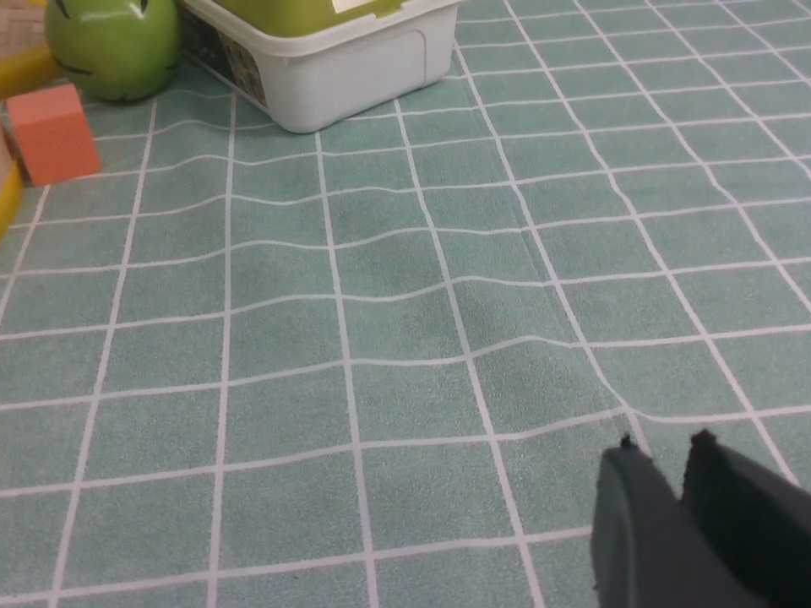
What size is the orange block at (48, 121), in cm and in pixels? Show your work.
Physical size ≈ 4.7 cm
Endpoints: (39, 90), (66, 180)
Size in the image = √((66 - 39)² + (180 - 90)²) = 94 px
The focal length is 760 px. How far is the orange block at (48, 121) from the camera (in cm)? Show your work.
Depth = focal length · physical size / size in the image = 760 · 4.7 / 94 = 38.0 cm
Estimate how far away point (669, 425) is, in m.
0.27
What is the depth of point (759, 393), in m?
0.28
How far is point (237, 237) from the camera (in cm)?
35.7
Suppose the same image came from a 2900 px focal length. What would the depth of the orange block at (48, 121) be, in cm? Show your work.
Depth = focal length · physical size / size in the image = 2900 · 4.7 / 94 = 145.0 cm
